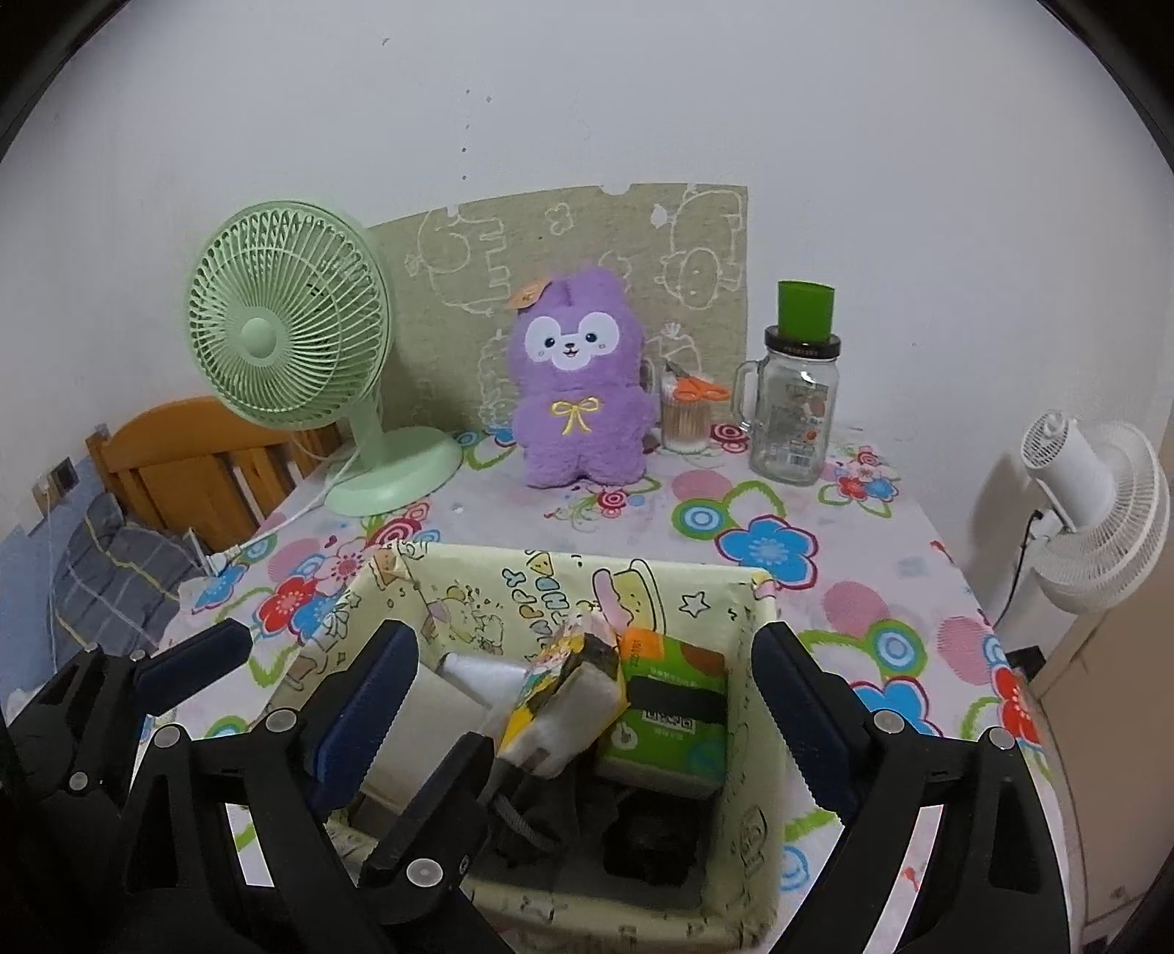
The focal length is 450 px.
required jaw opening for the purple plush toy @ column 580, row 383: 12.0 centimetres.
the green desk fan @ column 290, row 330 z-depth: 27.9 centimetres.
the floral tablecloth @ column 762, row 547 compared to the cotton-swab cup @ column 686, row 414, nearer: The floral tablecloth.
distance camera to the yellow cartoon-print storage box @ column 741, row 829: 11.1 centimetres.
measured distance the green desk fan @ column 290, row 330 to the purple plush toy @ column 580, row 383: 25.4 centimetres.
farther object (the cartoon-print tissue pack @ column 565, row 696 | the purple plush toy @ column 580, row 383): The purple plush toy.
